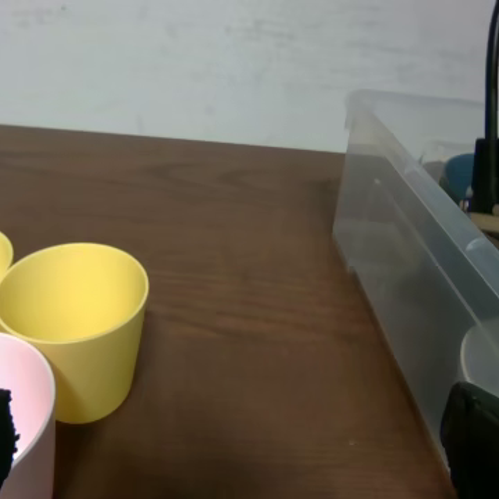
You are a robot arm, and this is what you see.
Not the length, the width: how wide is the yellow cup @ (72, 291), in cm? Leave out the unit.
6.3

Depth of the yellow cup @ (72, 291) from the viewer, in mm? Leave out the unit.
274

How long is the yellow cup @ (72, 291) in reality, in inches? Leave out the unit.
3.7

